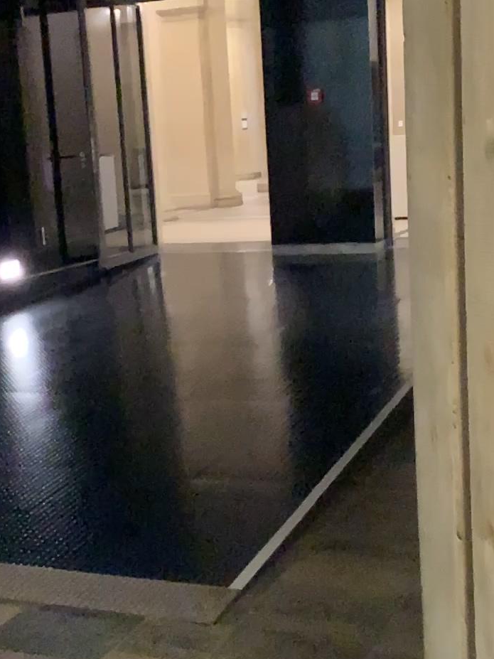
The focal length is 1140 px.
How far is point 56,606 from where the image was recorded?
3864 millimetres

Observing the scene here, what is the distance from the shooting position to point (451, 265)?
5.11 feet

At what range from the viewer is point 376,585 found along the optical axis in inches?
155

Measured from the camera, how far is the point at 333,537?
4.42 meters

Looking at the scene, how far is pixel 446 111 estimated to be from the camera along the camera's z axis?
4.99ft

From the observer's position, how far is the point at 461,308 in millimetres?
1544
